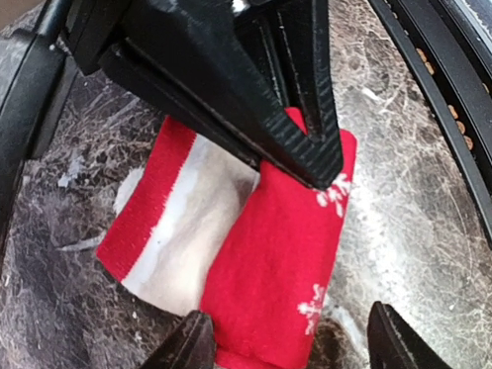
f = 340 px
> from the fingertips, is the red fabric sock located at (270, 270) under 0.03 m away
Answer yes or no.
yes
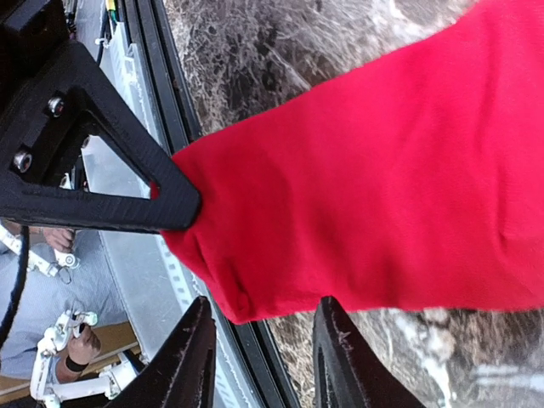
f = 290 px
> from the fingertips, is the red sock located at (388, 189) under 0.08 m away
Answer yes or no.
yes
